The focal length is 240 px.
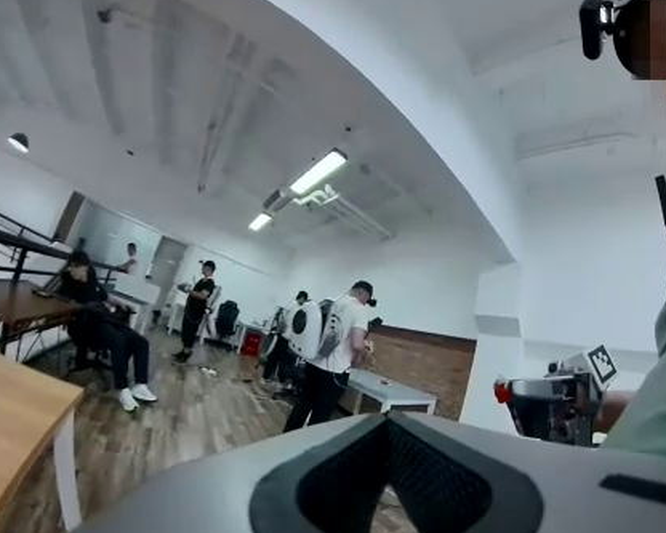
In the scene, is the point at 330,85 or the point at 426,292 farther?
the point at 426,292

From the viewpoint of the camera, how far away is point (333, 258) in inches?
198.84

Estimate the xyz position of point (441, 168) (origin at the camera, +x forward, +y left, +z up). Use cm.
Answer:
(123.4, -58.7, 56.6)

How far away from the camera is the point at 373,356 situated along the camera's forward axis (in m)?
3.227

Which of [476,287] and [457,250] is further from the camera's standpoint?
[457,250]

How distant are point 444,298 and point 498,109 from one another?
206.1 centimetres

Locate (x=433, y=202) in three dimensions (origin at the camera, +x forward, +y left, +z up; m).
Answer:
(3.186, -1.381, 0.934)

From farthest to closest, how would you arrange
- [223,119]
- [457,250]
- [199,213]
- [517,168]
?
[199,213]
[223,119]
[457,250]
[517,168]

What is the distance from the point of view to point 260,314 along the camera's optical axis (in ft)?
21.696

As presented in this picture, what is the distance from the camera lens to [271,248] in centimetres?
687.8

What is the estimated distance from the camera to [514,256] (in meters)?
1.736

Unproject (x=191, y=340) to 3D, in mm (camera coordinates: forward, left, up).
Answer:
(3612, 2299, -1117)

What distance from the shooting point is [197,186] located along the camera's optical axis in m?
5.966

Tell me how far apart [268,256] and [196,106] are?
13.540 feet

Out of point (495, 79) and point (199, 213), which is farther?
point (199, 213)

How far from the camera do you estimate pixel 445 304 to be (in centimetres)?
253.6

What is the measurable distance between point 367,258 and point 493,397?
2928 mm

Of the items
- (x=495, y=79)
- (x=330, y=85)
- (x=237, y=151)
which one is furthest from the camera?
(x=237, y=151)

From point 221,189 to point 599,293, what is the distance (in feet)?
22.603

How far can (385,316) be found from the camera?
3268 millimetres

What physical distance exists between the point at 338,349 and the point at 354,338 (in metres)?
0.154

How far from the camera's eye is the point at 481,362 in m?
1.820

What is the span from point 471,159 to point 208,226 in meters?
6.379
